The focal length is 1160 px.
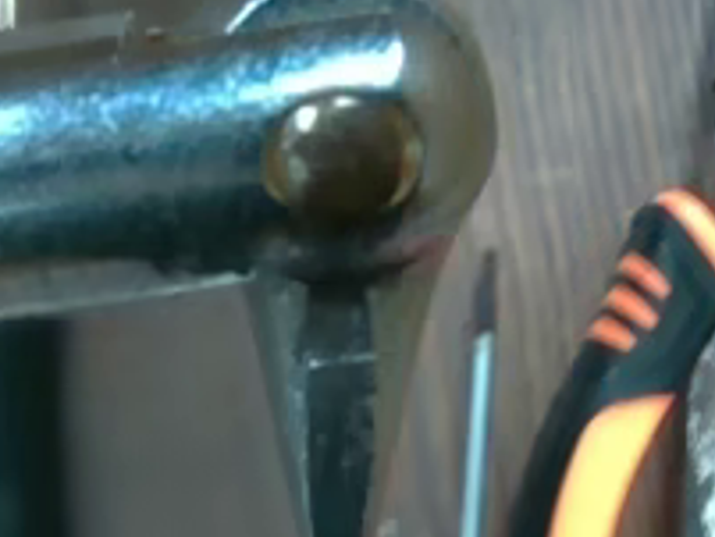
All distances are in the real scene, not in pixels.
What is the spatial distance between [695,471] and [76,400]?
0.093m

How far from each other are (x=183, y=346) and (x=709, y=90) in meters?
0.091

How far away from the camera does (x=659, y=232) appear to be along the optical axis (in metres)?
0.164

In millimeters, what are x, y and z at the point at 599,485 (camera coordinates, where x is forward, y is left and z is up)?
(159, -33, -30)

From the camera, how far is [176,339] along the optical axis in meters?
0.178

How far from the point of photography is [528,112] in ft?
0.602

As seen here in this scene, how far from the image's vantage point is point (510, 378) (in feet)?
0.589

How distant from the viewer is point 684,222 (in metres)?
0.164

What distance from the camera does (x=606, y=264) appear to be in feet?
0.597

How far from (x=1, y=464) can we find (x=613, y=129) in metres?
0.106

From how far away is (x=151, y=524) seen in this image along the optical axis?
0.574ft

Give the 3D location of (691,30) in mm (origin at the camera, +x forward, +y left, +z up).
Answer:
(186, -52, 37)

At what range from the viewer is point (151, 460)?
0.176m

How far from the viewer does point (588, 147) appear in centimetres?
18.3

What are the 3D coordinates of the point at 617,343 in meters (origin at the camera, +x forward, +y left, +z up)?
(0.162, -0.036, -0.011)
